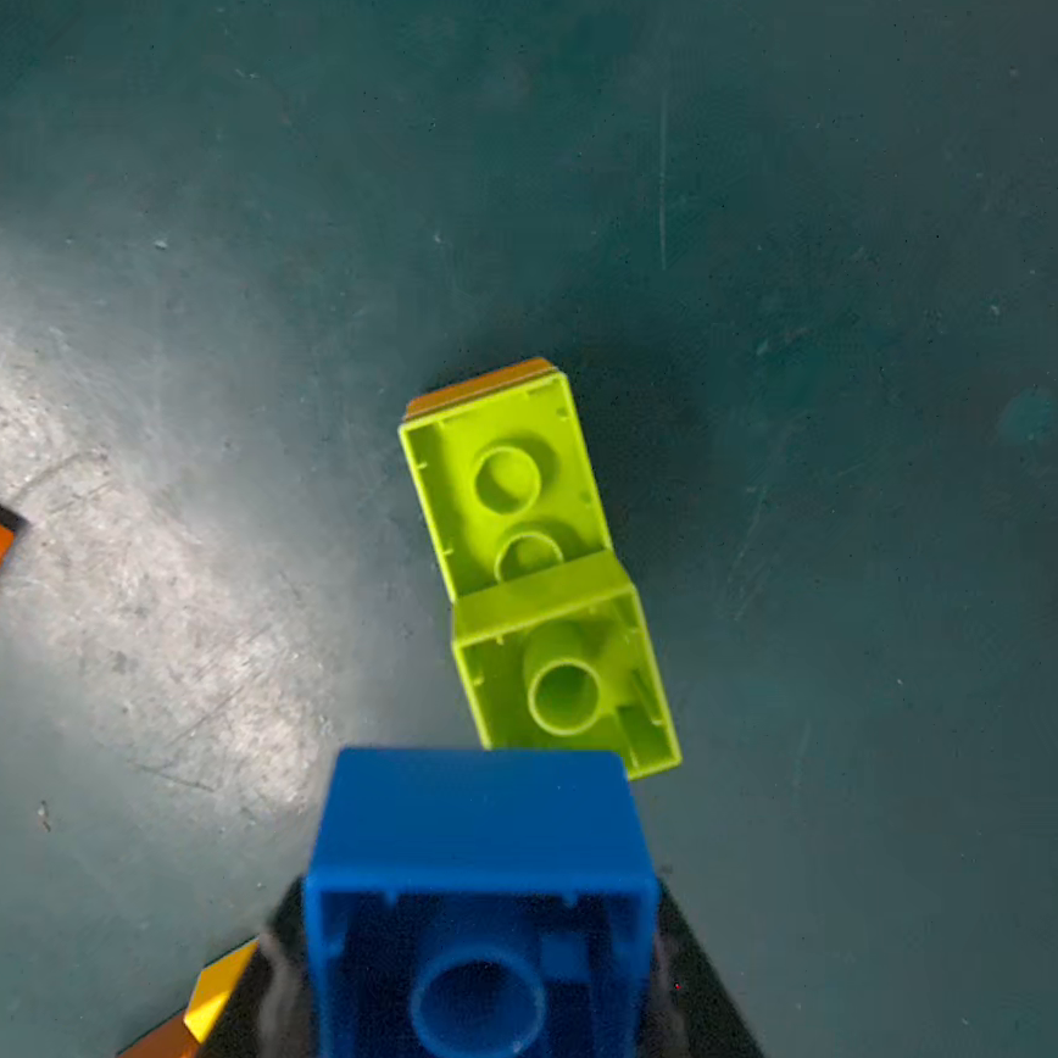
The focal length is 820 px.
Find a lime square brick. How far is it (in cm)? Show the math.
Position in the image: (552, 649)
Opposite edges: (472, 707), (654, 654)
Apparent size = sqrt((654 - 472)**2 + (707 - 654)**2) = 190 px
Physical size ~ 3.5 cm
Depth = focal length * physical size / apparent size = 820 * 3.5 / 190 = 15.1 cm
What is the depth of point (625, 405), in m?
0.20
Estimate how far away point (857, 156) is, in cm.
18.9
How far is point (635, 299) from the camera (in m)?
0.19
